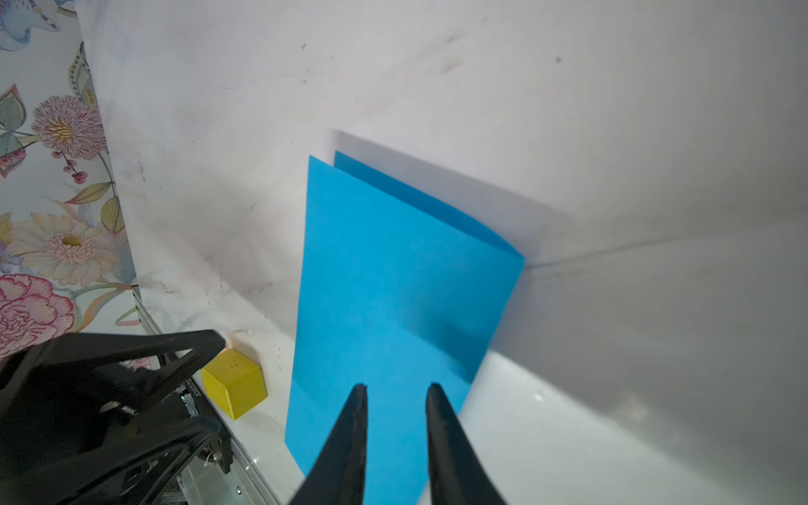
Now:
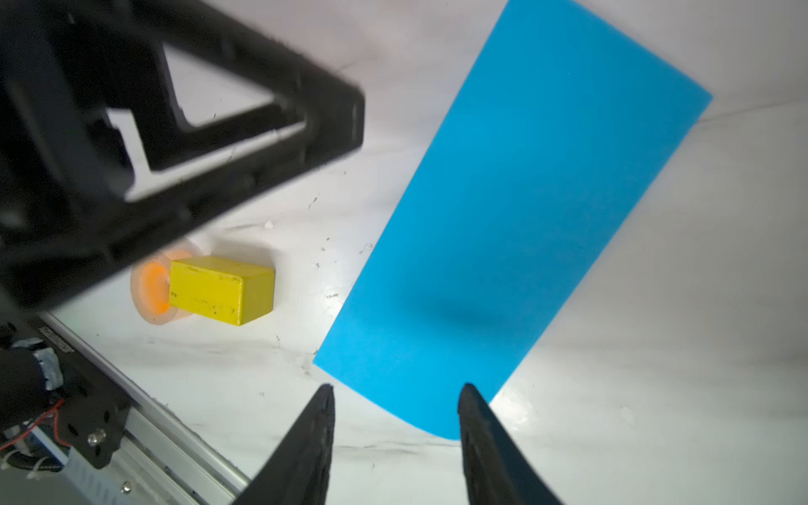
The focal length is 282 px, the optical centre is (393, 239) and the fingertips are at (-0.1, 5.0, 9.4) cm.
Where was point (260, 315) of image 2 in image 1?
[255, 404]
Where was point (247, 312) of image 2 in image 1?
[237, 409]
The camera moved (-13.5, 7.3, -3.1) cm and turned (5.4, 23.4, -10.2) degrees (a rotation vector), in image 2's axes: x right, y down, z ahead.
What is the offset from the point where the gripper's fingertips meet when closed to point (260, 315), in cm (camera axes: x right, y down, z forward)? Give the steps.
Match in image 1: (255, 404)
Lens distortion: small
Without the rotation = (255, 404) rotated by (-5.4, -23.4, 10.2) degrees = (-12, 471)
Shift in x = -12 - 260 = -272 px
Pixels from centre = -12 - 393 = -405 px
Depth = (focal length * move right - pixels from centre * move ahead) / shift = (282 * (-13.5) - (-405) * (-3.1)) / (-272) = (-3807 - 1255.5) / (-272) = -5062.5 / (-272) = 18.6 cm
Right of the camera ≈ -8.8 cm
Down from the camera ≈ 4.7 cm
Offset = (right, down, depth) - fingertips = (-8.8, 4.7, 18.6) - (-0.1, 5.0, 9.4) = (-8.7, -0.3, 9.2) cm
Would closing now pinch that exact spot? no
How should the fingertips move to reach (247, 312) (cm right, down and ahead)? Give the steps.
Match in image 1: (237, 409)
Lens distortion: small
Without the rotation = (237, 409) rotated by (-5.4, -23.4, 10.2) degrees = (-57, 483)
Shift in x = -57 - 247 = -304 px
Pixels from centre = -57 - 393 = -450 px
Depth = (focal length * move right - pixels from centre * move ahead) / shift = (282 * (-13.5) - (-450) * (-3.1)) / (-304) = (-3807 - 1395) / (-304) = -5202 / (-304) = 17.1 cm
Right of the camera ≈ -8.9 cm
Down from the camera ≈ 4.1 cm
Offset = (right, down, depth) - fingertips = (-8.9, 4.1, 17.1) - (-0.1, 5.0, 9.4) = (-8.8, -0.9, 7.7) cm
Would closing now pinch that exact spot? no
